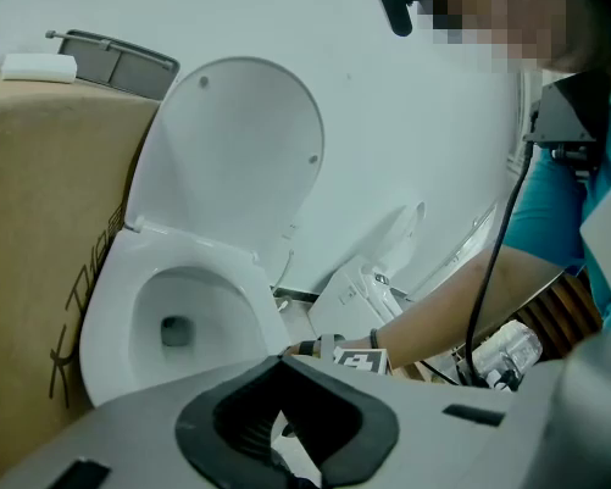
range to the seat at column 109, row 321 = 159 mm.
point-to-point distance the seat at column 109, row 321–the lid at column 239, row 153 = 372 mm.
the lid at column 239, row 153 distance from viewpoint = 337 mm.
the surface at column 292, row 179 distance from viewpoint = 432 mm.
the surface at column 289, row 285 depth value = 1093 mm.
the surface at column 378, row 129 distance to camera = 719 mm.
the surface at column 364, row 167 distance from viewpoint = 809 mm.
